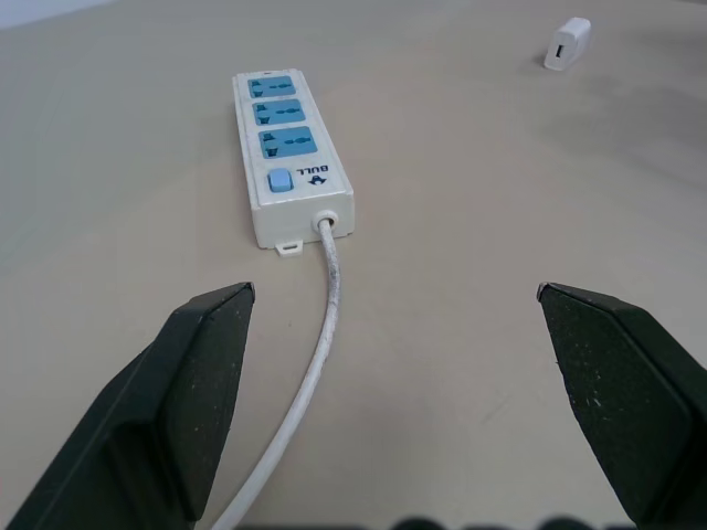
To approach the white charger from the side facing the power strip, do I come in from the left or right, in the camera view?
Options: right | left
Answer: left
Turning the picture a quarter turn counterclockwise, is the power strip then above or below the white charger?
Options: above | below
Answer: below
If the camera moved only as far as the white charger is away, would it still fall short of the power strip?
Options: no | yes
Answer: no
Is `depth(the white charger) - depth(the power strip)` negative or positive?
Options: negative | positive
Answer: positive
